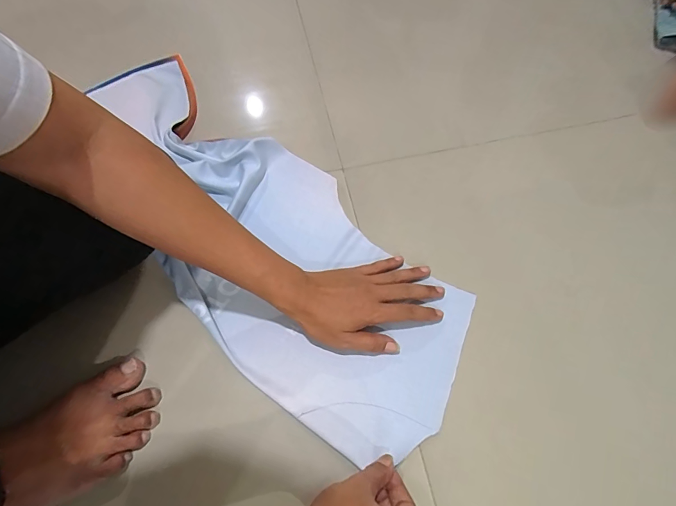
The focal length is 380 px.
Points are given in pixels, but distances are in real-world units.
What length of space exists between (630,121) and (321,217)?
52.6 cm

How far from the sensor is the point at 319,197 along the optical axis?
57.4cm

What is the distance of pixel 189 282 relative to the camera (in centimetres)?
49.2

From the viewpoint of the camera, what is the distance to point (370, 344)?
0.452 m

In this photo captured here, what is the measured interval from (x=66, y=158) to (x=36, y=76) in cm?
6.2

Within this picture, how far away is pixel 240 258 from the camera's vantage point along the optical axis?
15.69 inches

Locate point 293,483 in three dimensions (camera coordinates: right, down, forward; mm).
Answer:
(-47, 245, 409)

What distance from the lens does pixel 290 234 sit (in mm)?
547

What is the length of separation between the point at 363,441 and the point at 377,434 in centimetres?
1.7

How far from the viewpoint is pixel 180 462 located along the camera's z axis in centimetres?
42.6

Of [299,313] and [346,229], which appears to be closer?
[299,313]

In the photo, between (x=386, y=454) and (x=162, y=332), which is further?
(x=162, y=332)

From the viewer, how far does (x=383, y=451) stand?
420mm

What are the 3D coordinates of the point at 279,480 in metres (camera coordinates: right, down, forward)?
(-0.062, 0.243, 0.411)

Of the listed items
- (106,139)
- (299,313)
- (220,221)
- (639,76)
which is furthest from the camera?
(639,76)

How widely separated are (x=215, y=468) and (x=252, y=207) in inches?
13.22

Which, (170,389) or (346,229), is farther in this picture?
(346,229)

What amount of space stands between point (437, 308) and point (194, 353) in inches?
12.13

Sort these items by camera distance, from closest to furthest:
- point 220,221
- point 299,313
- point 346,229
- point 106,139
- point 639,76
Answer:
point 106,139
point 220,221
point 299,313
point 346,229
point 639,76

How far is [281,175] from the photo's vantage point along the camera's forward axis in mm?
589

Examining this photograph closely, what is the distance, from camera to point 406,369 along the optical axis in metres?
0.465

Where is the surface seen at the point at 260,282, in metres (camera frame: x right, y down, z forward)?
(-0.085, 0.032, 0.417)

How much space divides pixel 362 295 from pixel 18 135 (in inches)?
13.55
